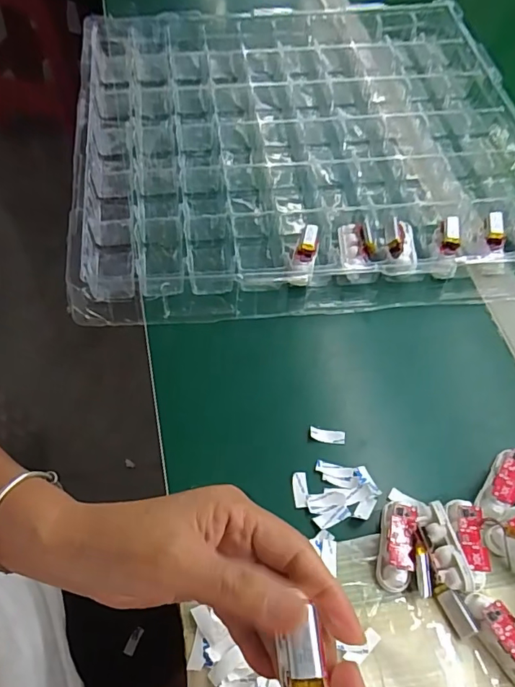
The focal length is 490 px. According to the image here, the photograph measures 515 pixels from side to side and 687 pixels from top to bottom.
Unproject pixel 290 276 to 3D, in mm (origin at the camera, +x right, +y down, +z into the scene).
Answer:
(26, -48, 456)

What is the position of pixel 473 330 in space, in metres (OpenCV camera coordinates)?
(0.184, -0.001, 0.458)

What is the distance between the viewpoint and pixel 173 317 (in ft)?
1.441

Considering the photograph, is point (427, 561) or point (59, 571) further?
point (427, 561)

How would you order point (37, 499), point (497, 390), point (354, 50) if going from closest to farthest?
point (37, 499), point (497, 390), point (354, 50)

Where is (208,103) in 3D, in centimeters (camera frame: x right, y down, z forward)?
(-6.1, -25.7, 65.0)

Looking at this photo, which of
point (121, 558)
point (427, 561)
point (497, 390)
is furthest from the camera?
point (497, 390)

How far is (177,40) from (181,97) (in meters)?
0.138

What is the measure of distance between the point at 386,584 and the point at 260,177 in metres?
0.421

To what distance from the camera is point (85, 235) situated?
45.9cm

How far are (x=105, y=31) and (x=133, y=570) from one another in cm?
72.2

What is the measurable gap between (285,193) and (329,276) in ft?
0.437

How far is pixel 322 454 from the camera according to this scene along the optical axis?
367 millimetres

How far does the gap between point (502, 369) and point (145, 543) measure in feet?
1.147

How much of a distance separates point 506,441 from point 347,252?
21.2cm

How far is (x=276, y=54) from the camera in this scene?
27.75 inches

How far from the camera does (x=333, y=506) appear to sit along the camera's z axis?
337mm

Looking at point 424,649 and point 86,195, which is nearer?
point 424,649

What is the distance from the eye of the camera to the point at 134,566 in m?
0.191

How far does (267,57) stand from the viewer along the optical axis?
709mm

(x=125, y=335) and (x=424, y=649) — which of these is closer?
(x=424, y=649)

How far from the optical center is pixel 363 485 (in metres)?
0.349

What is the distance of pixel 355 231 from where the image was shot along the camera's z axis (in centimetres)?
49.6
